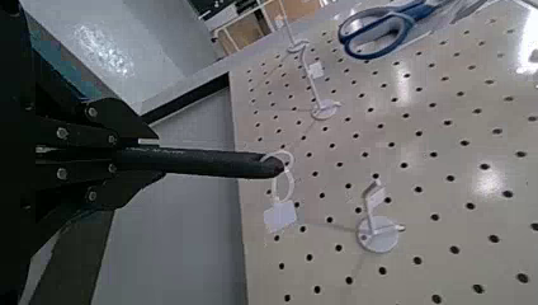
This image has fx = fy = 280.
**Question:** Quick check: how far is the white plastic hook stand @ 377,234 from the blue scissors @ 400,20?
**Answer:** 202 mm

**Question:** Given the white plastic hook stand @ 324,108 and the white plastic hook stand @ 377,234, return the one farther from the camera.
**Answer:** the white plastic hook stand @ 324,108

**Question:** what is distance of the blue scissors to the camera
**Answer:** 261 mm

